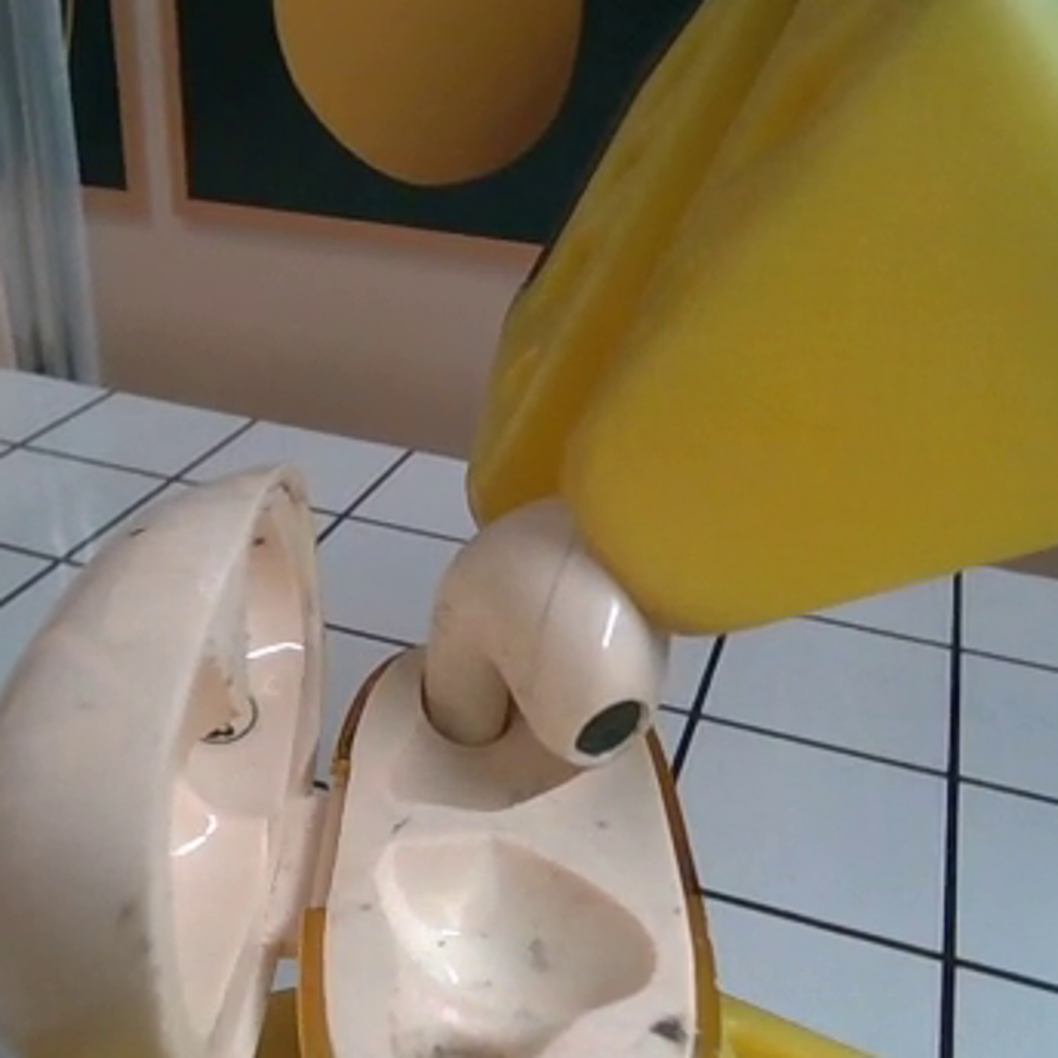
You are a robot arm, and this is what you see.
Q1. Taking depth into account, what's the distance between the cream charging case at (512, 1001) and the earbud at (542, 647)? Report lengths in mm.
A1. roughly 22 mm

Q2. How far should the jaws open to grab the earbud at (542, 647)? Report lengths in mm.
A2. roughly 16 mm

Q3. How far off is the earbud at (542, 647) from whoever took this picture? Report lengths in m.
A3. roughly 0.077 m

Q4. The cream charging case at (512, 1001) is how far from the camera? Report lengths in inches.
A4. roughly 2.7 in

